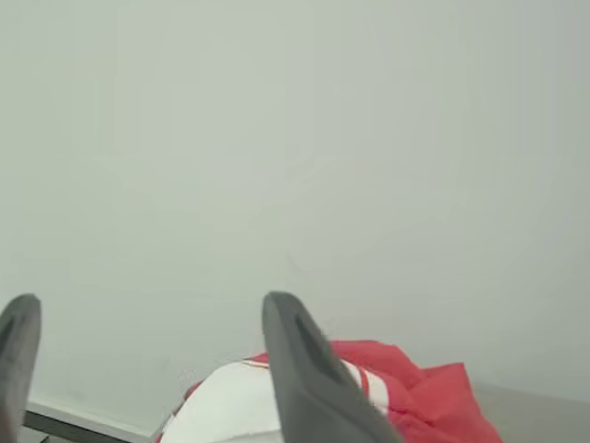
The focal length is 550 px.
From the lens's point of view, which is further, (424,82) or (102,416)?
(102,416)

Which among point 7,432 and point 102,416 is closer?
point 7,432

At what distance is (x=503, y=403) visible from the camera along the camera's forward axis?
49.0 cm

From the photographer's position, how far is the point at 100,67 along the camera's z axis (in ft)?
2.379

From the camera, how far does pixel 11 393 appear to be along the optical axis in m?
0.078

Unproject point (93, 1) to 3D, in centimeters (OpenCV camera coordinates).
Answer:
(-26.0, -29.1, 71.1)

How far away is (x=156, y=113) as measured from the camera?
28.20 inches

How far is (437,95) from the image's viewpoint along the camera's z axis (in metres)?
0.639

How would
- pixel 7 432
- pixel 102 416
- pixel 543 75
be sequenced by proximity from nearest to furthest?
pixel 7 432, pixel 543 75, pixel 102 416

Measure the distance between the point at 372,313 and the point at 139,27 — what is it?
460 mm

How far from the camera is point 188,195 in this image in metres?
0.726

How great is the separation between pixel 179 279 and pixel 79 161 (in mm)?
225

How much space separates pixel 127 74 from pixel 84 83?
0.071m

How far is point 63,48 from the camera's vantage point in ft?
2.408

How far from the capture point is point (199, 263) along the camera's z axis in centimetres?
73.8

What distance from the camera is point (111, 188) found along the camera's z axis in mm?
753

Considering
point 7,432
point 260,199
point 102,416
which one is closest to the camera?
point 7,432

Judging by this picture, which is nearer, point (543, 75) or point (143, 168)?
point (543, 75)

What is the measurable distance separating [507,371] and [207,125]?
45.0cm

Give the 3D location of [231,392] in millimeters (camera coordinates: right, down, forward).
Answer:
(-34, 97, 306)

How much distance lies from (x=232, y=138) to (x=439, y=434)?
48.2cm

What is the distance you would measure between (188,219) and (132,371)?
0.267m

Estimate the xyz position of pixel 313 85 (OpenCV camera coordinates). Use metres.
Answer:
(0.017, -0.151, 0.667)
